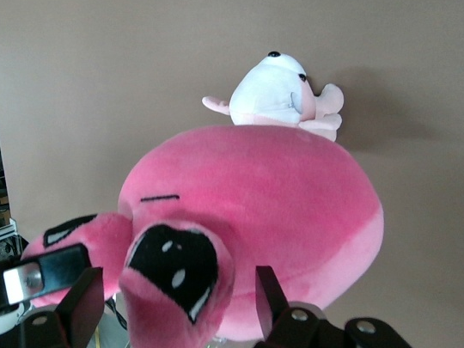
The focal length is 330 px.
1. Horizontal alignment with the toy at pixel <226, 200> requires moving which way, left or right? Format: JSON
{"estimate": "right"}
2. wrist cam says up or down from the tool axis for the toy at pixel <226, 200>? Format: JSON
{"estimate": "up"}
